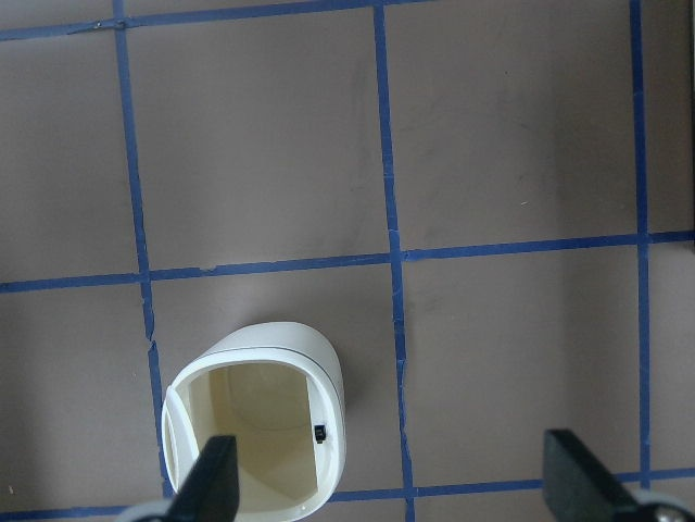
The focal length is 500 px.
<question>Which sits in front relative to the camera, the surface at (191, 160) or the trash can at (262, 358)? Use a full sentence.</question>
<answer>Of the surface at (191, 160) and the trash can at (262, 358), the shallower in depth is the trash can at (262, 358).</answer>
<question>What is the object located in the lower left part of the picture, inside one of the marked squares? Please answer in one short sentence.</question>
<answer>It is a white, rounded, hollow container with its opening facing the camera.</answer>
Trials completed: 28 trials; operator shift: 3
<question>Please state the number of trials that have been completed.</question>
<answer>A total of 28 trials have been completed.</answer>
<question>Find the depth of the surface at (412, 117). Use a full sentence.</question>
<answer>The surface at (412, 117) is at a depth of 46.6 cm.</answer>
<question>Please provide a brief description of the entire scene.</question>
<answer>A flat, greyish-brown surface is divided into a grid by blue lines. A white, hollow container with a cream-coloured interior lies towards the lower left. Two dark, blurred gripper fingers are visible along the bottom edge.</answer>
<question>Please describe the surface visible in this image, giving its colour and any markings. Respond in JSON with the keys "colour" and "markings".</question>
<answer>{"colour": "greyish brown", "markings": "blue lines forming a grid"}</answer>
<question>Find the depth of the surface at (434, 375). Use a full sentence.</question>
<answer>In camera coordinates, the surface at (434, 375) has a depth of 49.3 cm.</answer>
